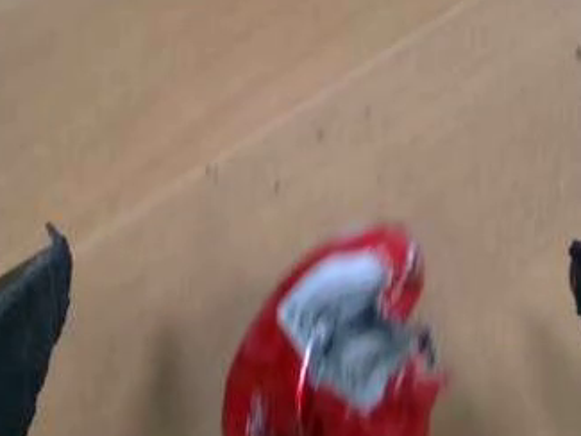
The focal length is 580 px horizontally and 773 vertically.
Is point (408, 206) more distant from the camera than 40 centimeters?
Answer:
No.
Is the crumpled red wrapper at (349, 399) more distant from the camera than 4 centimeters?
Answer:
Yes.
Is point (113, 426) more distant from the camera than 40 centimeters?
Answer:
No.
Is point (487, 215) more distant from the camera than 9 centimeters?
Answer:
Yes.
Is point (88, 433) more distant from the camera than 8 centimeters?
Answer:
Yes.
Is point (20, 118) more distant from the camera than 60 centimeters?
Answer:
No.
